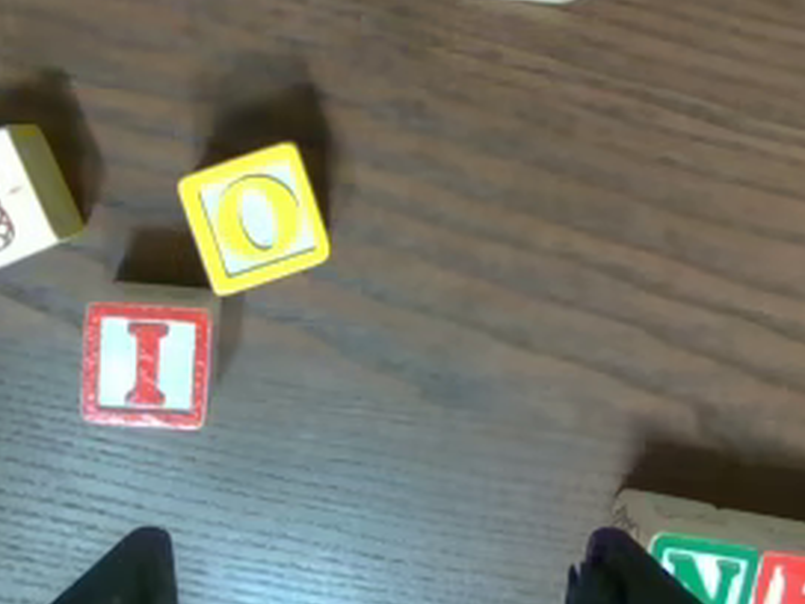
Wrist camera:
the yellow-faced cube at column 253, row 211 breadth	2.9 cm
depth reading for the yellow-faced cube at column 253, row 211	22.8 cm
